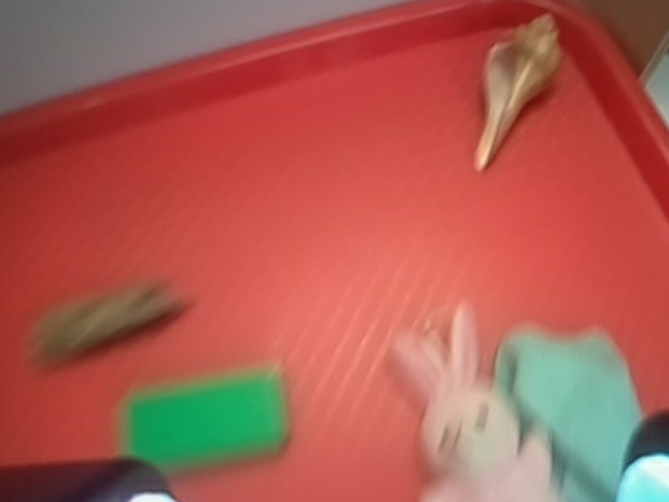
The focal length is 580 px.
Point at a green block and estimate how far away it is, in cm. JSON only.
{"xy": [208, 417], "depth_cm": 22.8}
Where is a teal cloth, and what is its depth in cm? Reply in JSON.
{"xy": [582, 400], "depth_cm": 22.5}
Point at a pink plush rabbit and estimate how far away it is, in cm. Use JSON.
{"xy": [486, 476], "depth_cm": 21.2}
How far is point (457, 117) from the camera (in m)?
0.30
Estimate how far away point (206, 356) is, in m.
0.25
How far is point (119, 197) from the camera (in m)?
0.27
